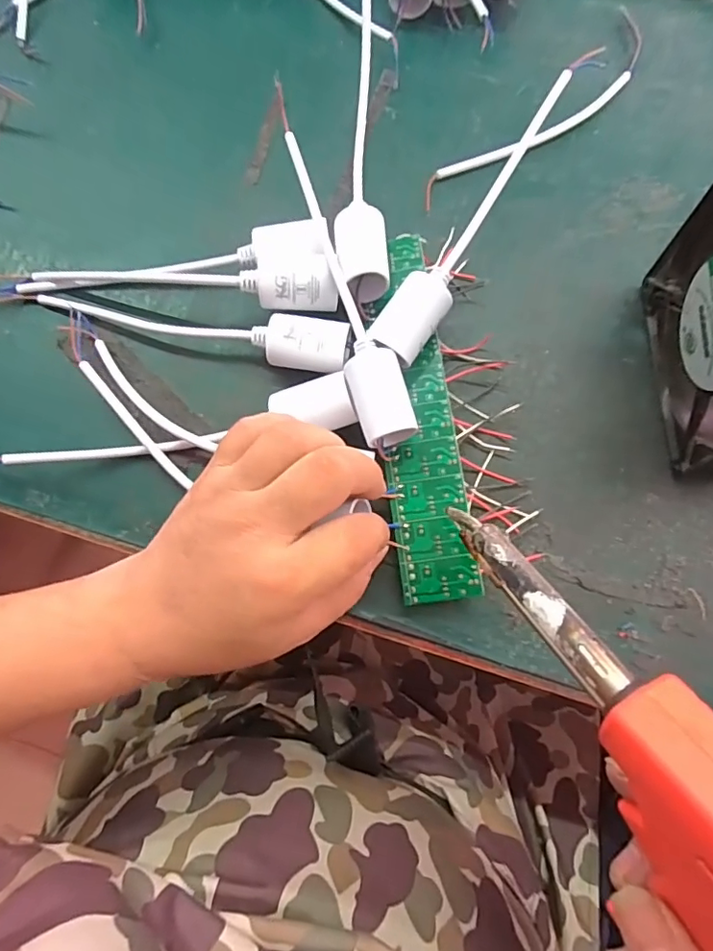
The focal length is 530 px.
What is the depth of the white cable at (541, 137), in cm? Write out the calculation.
Endpoints: (426, 211), (638, 24)
Actual size ≈ 18.2 cm
Size in the image = √((638 − 426)² + (211 − 24)²) = 283 px
Distance = focal length × actual size ÷ size in the image = 530 × 18.2 ÷ 283 = 34.1 cm
